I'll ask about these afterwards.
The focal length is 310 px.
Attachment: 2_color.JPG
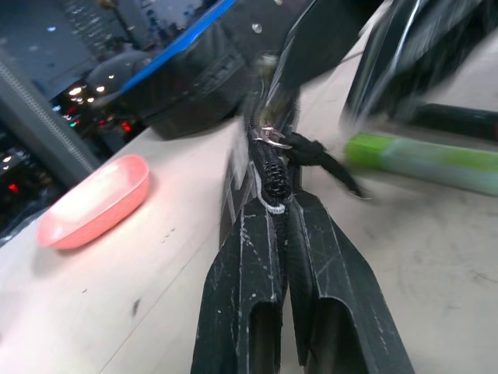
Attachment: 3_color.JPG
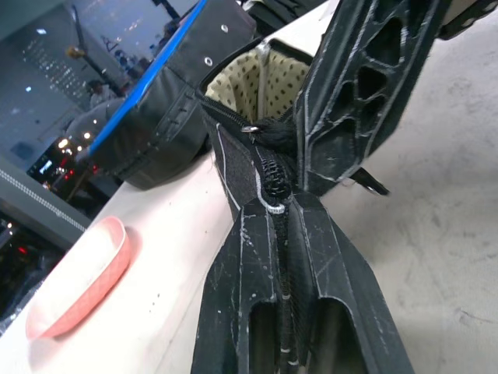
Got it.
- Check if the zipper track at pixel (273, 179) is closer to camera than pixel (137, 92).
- yes
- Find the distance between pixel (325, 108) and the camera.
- 86 mm
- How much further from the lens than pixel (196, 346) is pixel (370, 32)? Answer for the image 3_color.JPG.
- 22 mm
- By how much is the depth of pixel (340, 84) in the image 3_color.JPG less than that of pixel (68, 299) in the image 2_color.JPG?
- 200 mm
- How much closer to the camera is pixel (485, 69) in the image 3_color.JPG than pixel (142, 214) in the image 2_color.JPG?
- 143 mm
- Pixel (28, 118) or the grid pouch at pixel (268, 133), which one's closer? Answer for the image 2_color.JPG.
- the grid pouch at pixel (268, 133)
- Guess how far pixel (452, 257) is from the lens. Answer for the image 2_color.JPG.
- 148 mm
